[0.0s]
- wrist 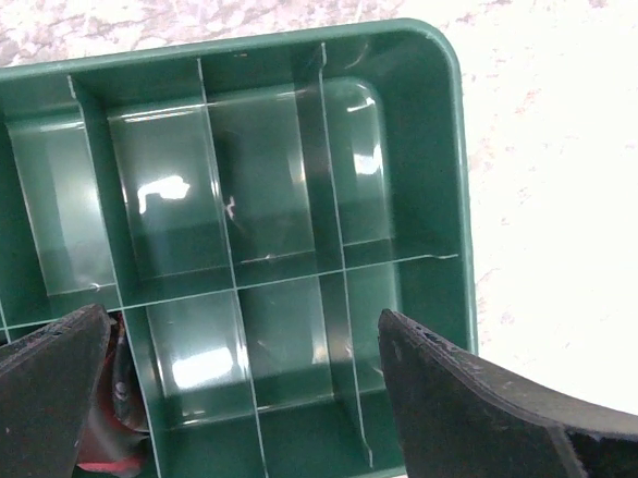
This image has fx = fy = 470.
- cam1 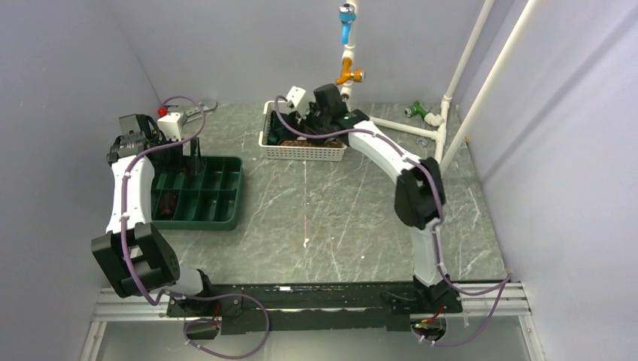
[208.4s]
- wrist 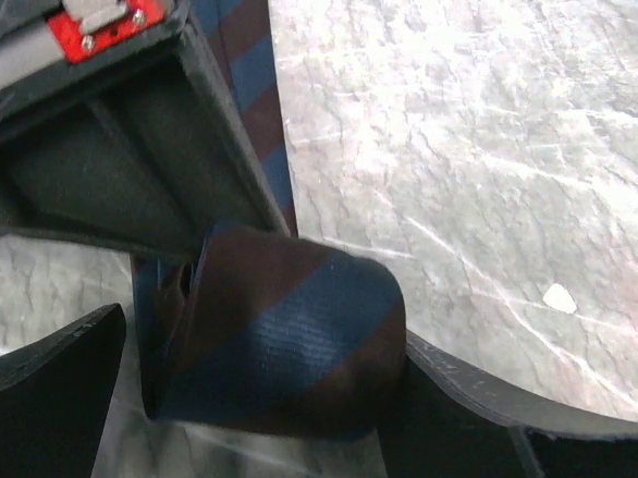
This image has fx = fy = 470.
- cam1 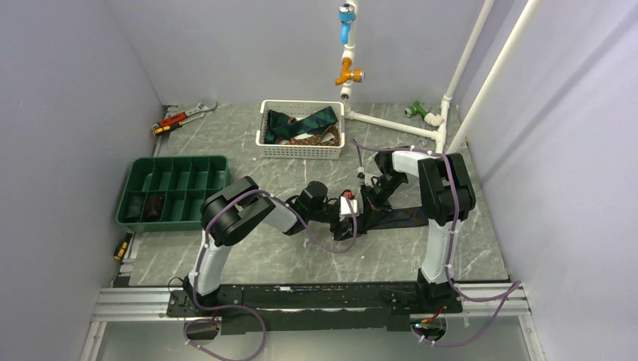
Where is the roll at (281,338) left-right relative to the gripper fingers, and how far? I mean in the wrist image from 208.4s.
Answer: 0.011 m right
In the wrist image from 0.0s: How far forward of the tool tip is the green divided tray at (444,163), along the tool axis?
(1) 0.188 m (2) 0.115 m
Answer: (2)
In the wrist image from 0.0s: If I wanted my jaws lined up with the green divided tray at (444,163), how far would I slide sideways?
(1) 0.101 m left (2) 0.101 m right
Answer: (2)
